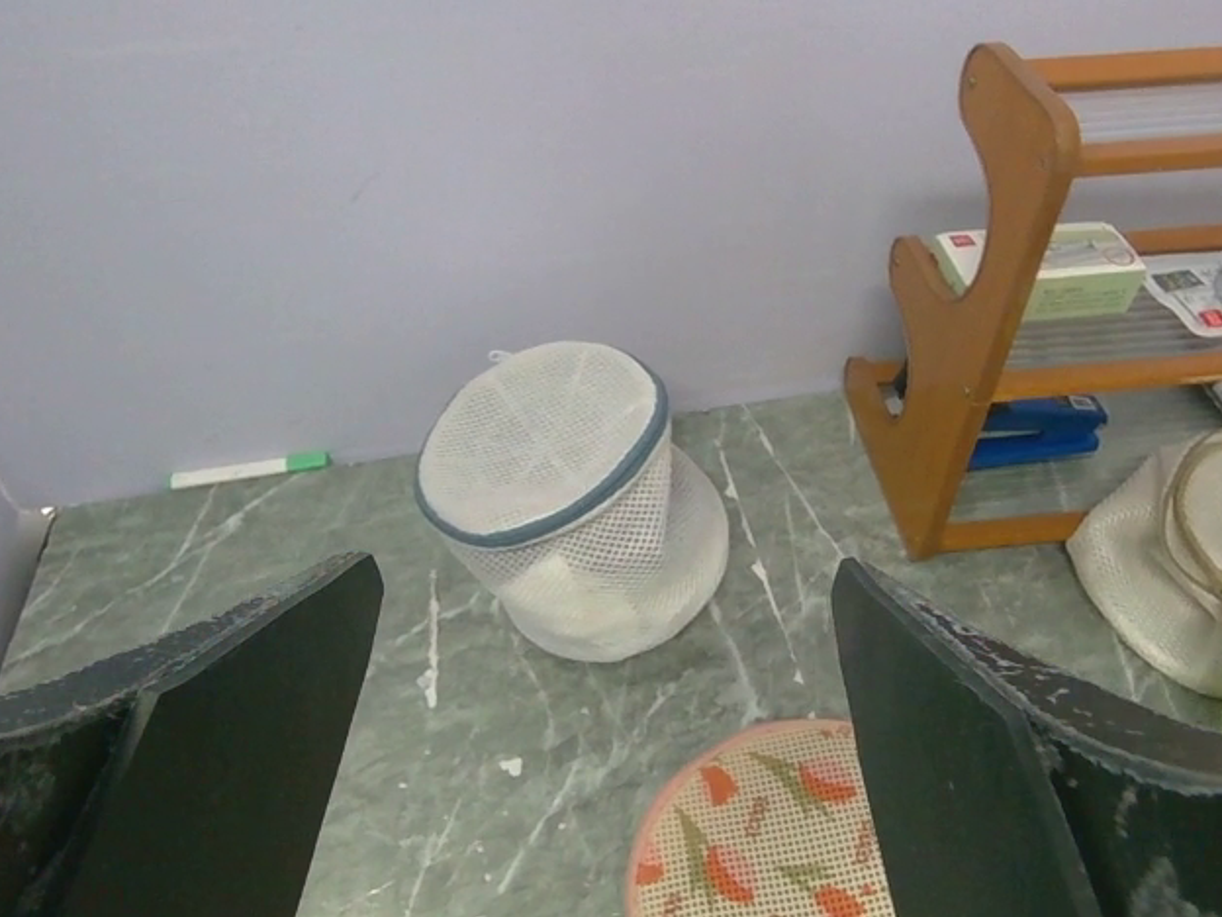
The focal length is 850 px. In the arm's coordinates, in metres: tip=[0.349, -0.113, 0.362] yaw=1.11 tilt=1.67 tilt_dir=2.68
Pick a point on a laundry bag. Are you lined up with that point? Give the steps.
Laundry bag: at (574, 508)
Going straight down, the gripper lands: below the picture
Error right in the picture ≈ -0.037 m
Error up in the picture ≈ 0.208 m
Picture right, in the arm's axes = (cos(yaw), sin(yaw)) = (cos(1.11), sin(1.11)) = (0.445, 0.896)
Picture up, in the arm's axes = (-sin(yaw), cos(yaw)) = (-0.896, 0.445)
Move = error right × picture right + error up × picture up = -0.037 × (0.445, 0.896) + 0.208 × (-0.896, 0.445) = (-0.203, 0.059) m
Target = tip + move = (0.349, -0.113) + (-0.203, 0.059) = (0.146, -0.054) m
Distance to move = √((-0.203)² + 0.059²) = 0.211 m
Lined up (within 0.02 m)? 0.211 ≥ 0.02, so no
